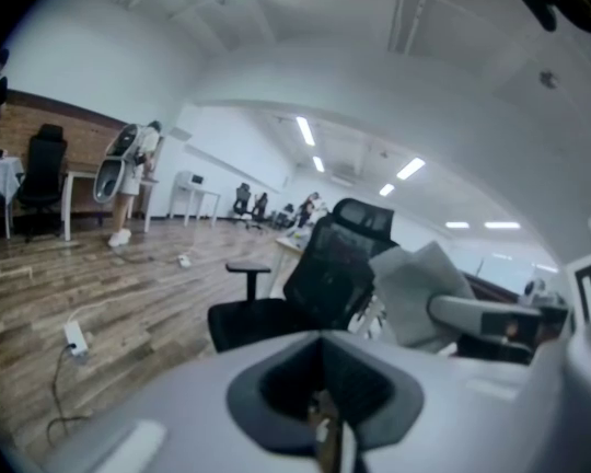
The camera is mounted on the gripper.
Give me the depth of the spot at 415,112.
1.23 m
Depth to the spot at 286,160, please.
5.95 m
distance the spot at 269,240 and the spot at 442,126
4.01 m
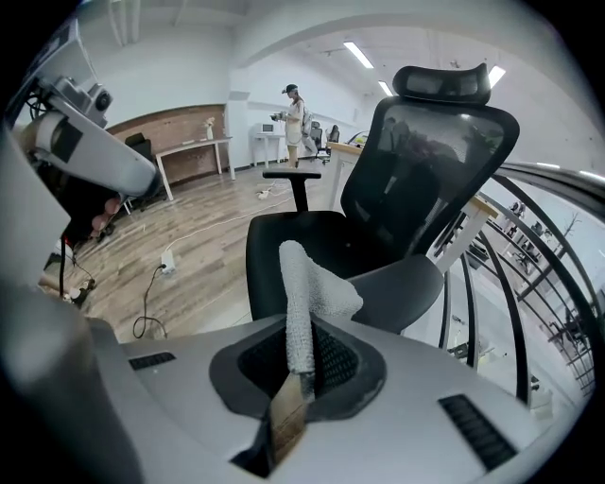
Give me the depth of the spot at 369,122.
4.31 m
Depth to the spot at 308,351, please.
0.07 m
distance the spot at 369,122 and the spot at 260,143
4.56 m
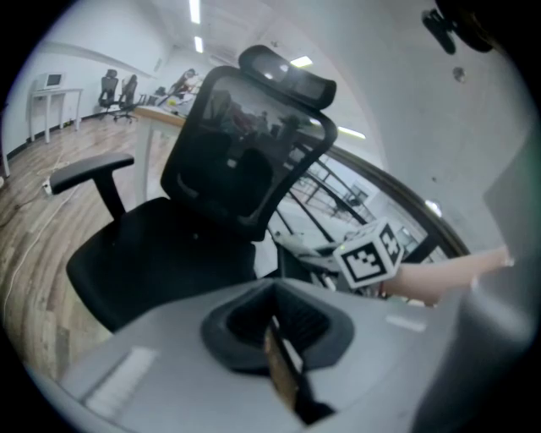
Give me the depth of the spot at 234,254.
0.44 m
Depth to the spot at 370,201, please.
3.95 m
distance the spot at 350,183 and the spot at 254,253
4.87 m
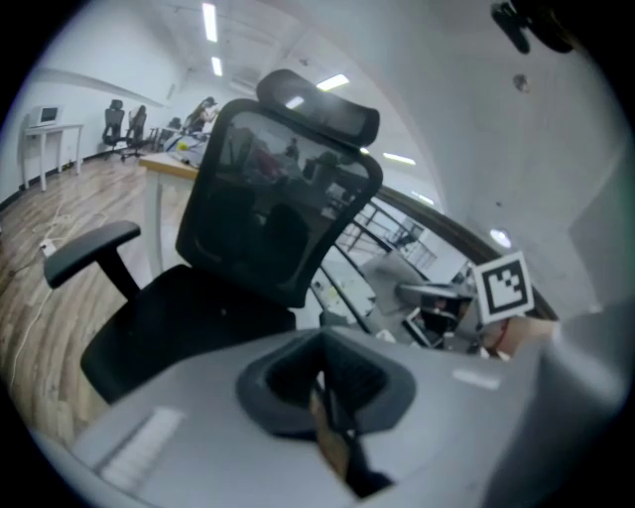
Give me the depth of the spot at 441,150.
1.45 m
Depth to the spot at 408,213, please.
0.55 m
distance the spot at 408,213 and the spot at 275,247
0.53 m
